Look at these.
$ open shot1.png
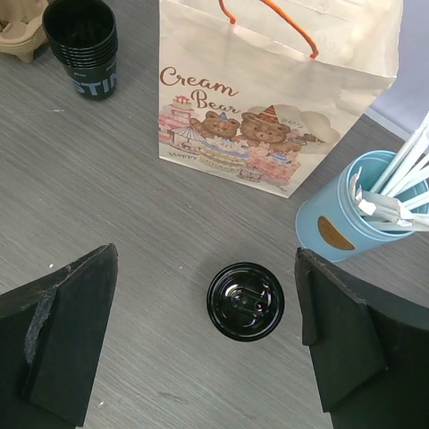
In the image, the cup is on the right.
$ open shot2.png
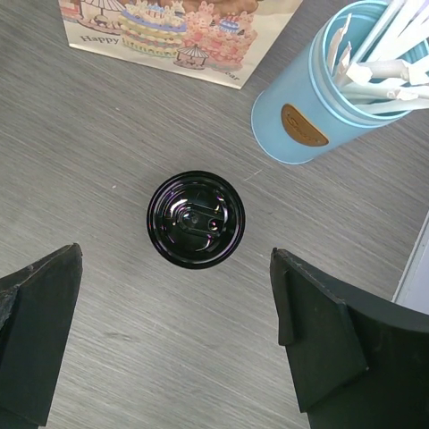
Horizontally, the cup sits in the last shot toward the right.
